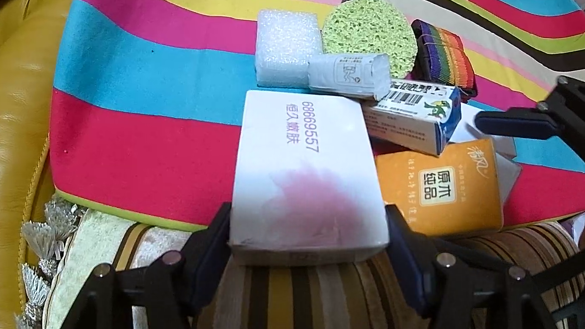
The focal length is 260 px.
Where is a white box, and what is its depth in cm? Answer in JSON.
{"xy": [307, 202], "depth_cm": 10.1}
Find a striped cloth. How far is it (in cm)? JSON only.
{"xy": [154, 74], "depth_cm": 16.6}
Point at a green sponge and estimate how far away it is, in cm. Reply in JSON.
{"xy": [364, 24], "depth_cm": 18.8}
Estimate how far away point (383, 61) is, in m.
0.141
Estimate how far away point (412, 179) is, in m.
0.136
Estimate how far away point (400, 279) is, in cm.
8.2
